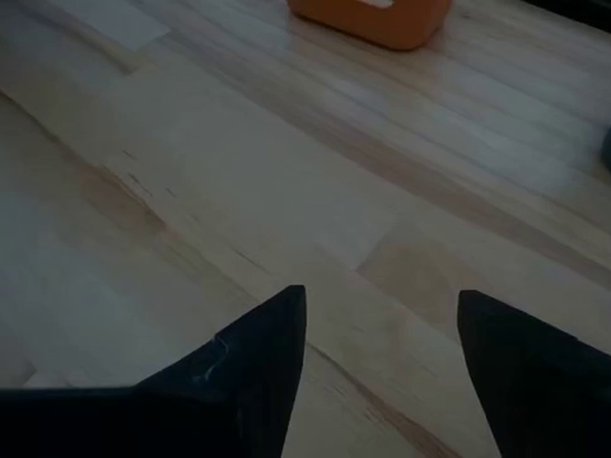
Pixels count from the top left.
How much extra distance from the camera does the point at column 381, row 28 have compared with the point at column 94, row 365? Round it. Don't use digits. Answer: Eleven centimetres
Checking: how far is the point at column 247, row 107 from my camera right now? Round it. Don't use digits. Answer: Thirty-one centimetres
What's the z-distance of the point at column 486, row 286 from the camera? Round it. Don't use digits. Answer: Twenty-two centimetres
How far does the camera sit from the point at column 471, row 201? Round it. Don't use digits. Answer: Twenty-five centimetres
